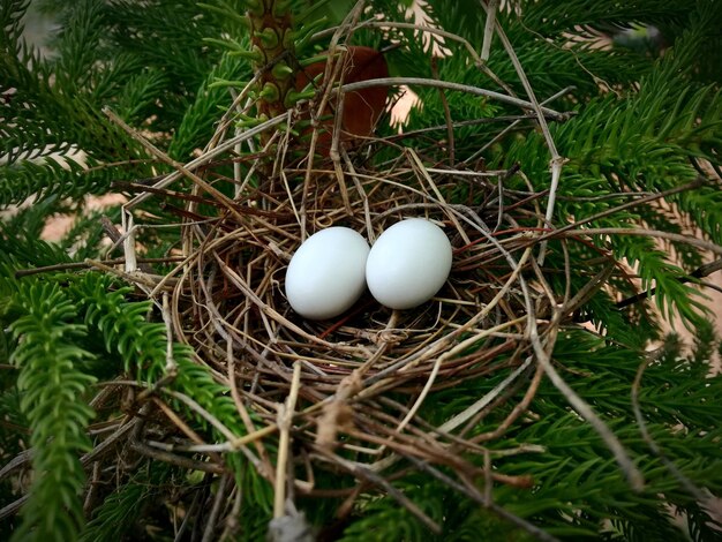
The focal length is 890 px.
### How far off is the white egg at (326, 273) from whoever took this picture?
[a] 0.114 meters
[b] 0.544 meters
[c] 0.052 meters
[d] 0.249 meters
[d]

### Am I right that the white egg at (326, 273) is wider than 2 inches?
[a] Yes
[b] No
[b]

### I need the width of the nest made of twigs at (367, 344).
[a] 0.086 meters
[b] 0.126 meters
[b]

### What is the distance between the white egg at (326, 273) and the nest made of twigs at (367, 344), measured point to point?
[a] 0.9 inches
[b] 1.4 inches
[a]

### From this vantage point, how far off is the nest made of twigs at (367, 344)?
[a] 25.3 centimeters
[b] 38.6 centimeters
[a]

